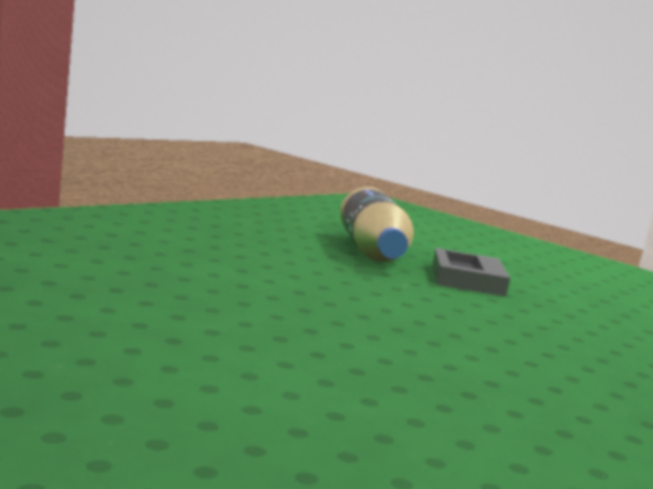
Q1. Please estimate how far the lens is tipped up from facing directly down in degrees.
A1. 77

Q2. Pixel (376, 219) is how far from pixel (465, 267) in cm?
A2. 11

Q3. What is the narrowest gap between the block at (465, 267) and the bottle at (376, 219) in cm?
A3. 3

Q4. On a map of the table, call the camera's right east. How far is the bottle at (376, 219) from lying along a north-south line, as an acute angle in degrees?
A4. 10

